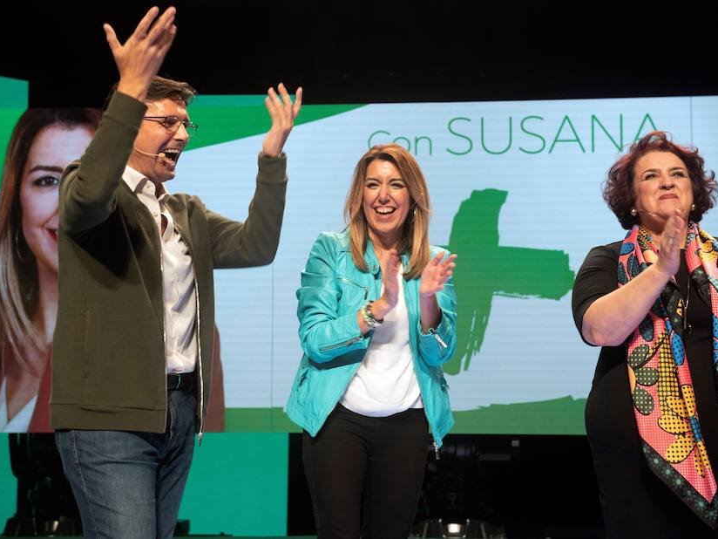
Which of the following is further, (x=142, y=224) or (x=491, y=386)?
(x=491, y=386)

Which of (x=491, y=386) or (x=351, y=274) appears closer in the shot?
(x=351, y=274)

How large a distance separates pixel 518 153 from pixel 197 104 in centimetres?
176

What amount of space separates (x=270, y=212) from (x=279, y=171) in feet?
0.34

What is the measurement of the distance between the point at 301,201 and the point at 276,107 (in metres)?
2.37

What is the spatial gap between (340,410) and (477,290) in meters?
2.32

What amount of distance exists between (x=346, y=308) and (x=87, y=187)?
942 millimetres

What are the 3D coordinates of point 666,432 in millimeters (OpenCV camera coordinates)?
(703, 372, 1900)

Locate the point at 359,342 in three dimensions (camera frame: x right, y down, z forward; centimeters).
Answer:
(0, 19, 215)

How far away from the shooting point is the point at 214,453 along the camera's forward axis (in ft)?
14.6

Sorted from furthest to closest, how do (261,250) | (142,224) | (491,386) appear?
(491,386)
(261,250)
(142,224)

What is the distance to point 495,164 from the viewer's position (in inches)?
173

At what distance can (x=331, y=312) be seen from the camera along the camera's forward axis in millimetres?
2273

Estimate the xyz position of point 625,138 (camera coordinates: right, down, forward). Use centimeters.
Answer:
(139, -69, 435)

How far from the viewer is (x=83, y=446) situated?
1.63m

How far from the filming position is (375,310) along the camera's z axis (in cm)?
212

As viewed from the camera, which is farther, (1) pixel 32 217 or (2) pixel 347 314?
(1) pixel 32 217

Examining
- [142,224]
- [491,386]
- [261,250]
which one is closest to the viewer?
[142,224]

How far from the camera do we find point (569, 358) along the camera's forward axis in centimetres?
432

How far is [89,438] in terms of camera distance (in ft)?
5.34

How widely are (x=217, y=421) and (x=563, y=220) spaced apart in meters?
2.10

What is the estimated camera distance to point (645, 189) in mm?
2171

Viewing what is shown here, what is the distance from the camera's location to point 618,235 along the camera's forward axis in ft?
14.3
